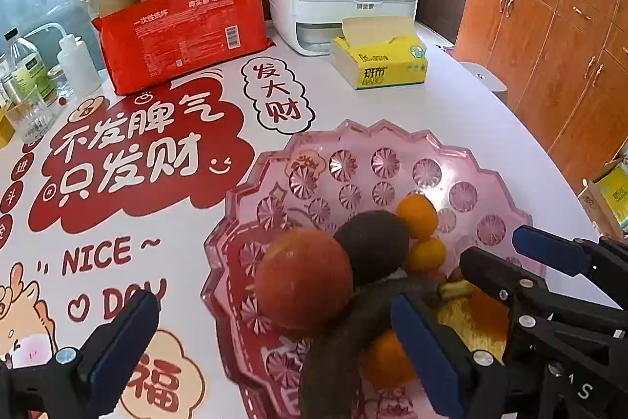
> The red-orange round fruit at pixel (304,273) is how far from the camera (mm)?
around 170 millimetres
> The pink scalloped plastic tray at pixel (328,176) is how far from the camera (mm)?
around 268 millimetres
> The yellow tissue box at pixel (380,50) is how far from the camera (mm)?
around 382 millimetres
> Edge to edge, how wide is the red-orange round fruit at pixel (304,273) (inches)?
around 2.5 inches
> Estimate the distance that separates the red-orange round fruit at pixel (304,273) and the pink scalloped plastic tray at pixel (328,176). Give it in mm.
around 123 millimetres
